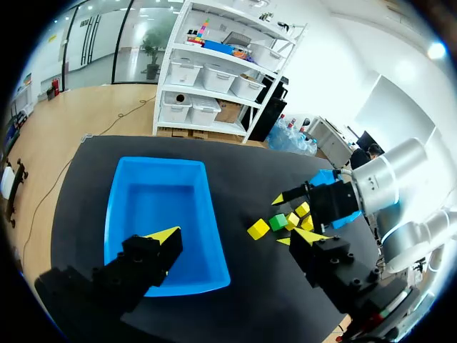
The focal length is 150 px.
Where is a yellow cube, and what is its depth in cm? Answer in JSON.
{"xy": [259, 229], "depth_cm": 29.2}
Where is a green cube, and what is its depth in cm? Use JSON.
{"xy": [278, 221], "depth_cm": 32.7}
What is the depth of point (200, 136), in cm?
161.6
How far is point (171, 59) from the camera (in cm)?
100.5
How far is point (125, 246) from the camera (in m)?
0.06
